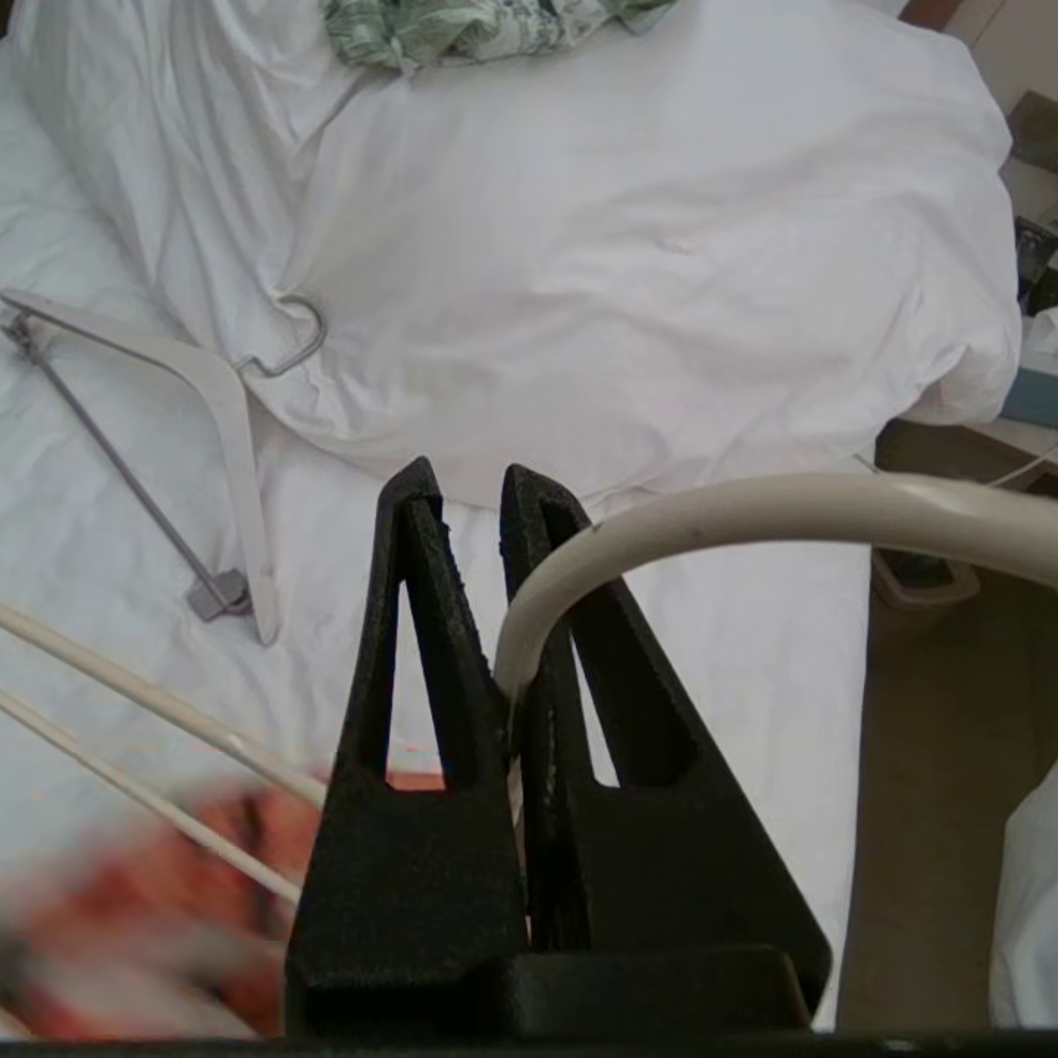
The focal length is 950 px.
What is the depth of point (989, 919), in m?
1.382
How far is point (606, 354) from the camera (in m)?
0.830
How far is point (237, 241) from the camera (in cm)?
88.5
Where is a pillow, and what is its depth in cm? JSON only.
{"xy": [645, 244], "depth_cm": 82.1}
